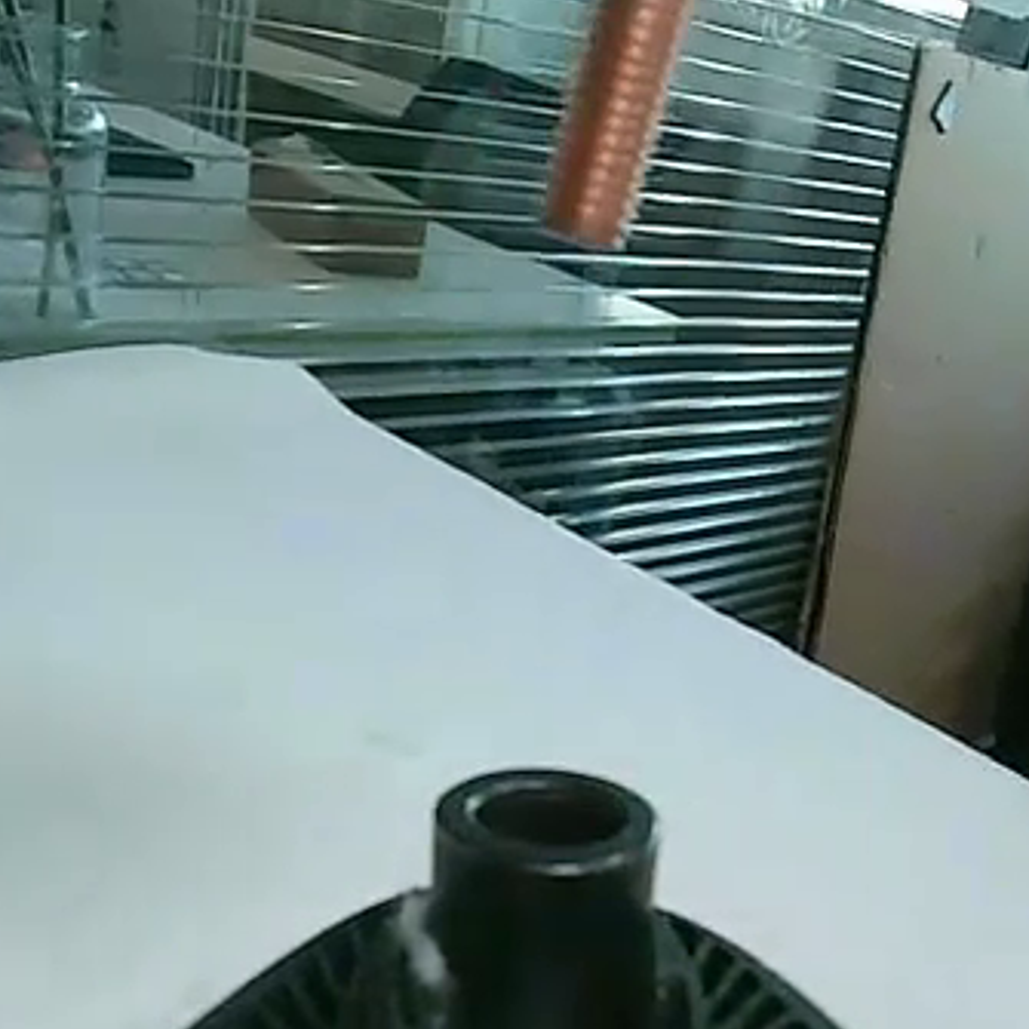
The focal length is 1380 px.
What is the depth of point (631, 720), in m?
0.477
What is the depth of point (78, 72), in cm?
67.5
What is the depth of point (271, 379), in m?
0.739
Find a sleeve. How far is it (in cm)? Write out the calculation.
Pixel: (542, 990)
Edges: (406, 1012), (654, 986)
Size in the image = sqrt((654 - 406)**2 + (1012 - 986)**2) = 249 px
True size ~ 2.1 cm
Depth = focal length * true size / size in the image = 1380 * 2.1 / 249 = 11.6 cm
